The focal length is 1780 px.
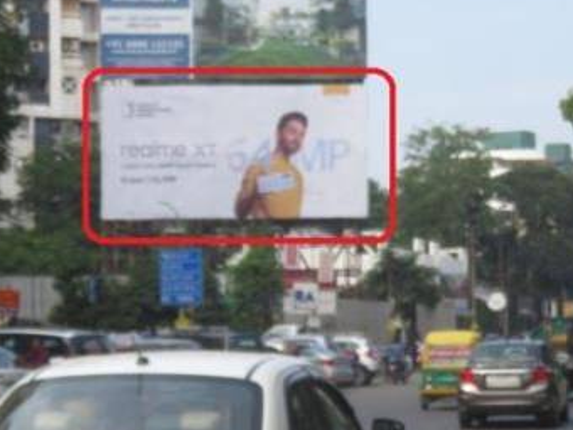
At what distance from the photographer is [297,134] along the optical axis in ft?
134

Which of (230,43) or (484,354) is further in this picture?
(230,43)

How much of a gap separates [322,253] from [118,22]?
93.0 ft

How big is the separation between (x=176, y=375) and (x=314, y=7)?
3791cm

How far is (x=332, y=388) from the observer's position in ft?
30.6

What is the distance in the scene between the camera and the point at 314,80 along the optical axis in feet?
142

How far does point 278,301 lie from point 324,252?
2697 mm

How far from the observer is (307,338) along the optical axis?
53766 mm

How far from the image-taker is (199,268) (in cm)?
5250

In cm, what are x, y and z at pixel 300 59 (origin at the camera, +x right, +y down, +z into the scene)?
(36, -386, 4455)

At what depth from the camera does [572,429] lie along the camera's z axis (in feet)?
99.8

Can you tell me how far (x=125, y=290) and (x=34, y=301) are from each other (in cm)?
538

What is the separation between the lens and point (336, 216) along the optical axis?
4070cm

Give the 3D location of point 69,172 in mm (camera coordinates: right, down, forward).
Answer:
(-8849, -1723, 72774)

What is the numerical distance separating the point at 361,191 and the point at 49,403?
108ft

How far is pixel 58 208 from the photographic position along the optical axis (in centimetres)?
7305

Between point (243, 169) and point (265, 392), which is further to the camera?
point (243, 169)

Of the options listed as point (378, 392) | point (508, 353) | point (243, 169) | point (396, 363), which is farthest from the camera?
point (396, 363)

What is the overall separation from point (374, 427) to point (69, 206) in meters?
63.3

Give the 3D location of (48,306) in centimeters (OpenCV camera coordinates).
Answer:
(-893, 341, 6663)

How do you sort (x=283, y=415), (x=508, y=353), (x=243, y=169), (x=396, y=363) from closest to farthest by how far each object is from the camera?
(x=283, y=415) → (x=508, y=353) → (x=243, y=169) → (x=396, y=363)

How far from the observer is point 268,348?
4443 cm

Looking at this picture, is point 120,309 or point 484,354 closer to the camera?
point 484,354
